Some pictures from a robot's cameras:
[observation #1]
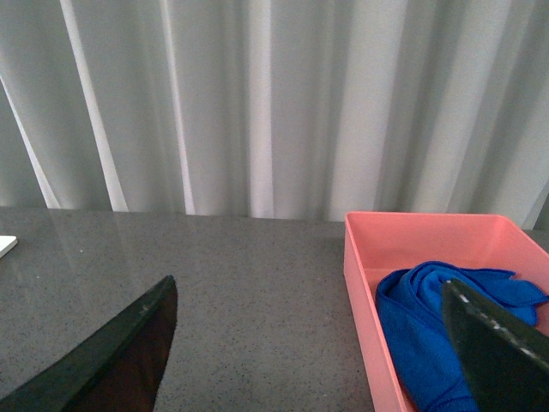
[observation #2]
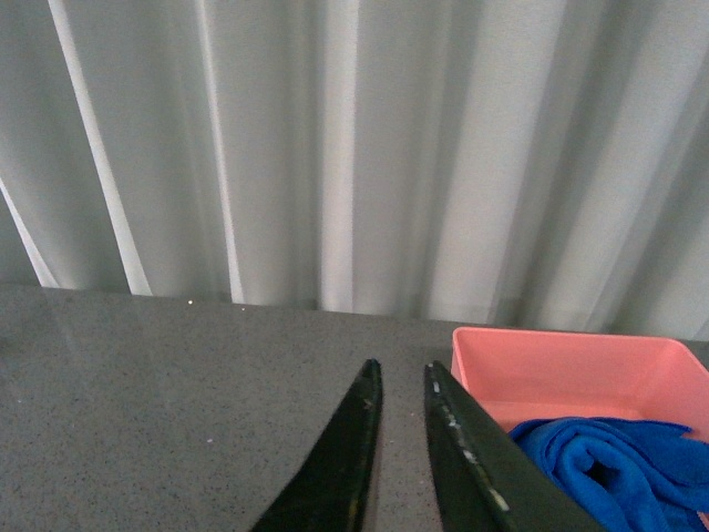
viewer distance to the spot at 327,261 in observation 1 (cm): 57.2
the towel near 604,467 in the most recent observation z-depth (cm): 36.4
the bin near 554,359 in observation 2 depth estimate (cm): 48.8
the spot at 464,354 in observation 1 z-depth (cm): 8.8
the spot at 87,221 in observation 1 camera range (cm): 69.1
